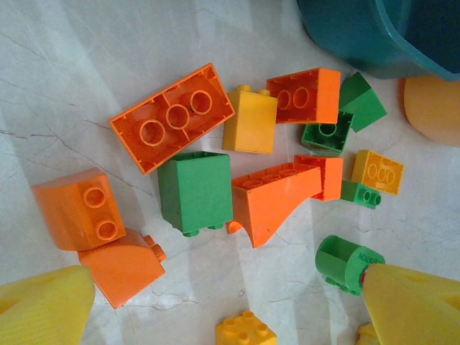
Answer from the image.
From the camera's view, relative to the yellow brick at pixel 249,129, the small green brick at pixel 356,193 is on the right.
The side of the image the small green brick at pixel 356,193 must move toward to reach the green cube-shaped brick at pixel 195,179 is the left.
The small green brick at pixel 356,193 is the target; the vertical direction the yellow brick at pixel 249,129 needs to travel in the image is down.
